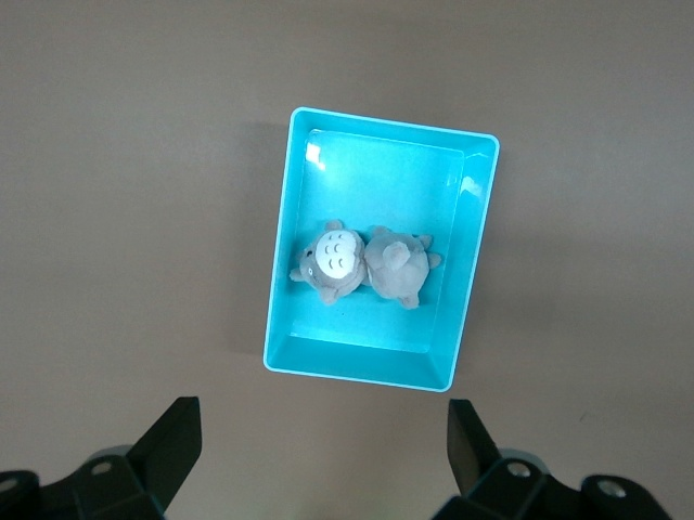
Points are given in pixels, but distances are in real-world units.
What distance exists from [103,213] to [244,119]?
241 mm

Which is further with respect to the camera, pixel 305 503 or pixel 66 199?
pixel 305 503

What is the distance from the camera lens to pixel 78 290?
0.609 meters

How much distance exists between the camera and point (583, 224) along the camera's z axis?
1.973 ft

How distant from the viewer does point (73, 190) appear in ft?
1.910

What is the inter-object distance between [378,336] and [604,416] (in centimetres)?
38.4

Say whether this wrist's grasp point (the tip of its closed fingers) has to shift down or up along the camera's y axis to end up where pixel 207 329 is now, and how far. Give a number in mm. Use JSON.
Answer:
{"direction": "down", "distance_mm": 35}

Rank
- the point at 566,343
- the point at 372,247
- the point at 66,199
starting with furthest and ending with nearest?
the point at 566,343 → the point at 66,199 → the point at 372,247

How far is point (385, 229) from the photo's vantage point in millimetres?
590

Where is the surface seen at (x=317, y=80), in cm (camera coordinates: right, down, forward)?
(-4.5, -24.6, 56.0)

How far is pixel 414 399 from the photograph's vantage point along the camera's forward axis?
2.130 ft

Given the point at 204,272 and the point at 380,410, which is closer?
the point at 204,272

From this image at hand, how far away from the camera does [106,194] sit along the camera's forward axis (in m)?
0.584

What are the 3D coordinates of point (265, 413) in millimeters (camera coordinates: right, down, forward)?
(-132, 231, 650)

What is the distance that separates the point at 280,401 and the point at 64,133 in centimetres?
48.7

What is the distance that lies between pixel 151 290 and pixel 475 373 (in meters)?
0.500

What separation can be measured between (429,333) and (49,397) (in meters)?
0.590

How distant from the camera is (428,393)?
64.8 centimetres

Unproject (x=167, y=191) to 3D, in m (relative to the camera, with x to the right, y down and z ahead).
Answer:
(-0.255, -0.103, 0.585)

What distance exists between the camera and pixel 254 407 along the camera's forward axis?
2.127 ft

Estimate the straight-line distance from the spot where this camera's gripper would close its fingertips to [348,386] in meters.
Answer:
0.495

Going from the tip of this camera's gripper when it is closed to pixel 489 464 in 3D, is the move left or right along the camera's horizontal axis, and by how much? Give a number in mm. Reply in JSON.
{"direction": "right", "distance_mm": 48}

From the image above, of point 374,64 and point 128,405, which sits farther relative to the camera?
point 128,405

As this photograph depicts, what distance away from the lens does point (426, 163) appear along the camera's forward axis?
584 millimetres

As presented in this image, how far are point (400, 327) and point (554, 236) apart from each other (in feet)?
0.849

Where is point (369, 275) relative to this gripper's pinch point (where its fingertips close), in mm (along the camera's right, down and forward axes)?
(36, -47, 402)

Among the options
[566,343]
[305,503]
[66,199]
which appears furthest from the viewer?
[305,503]
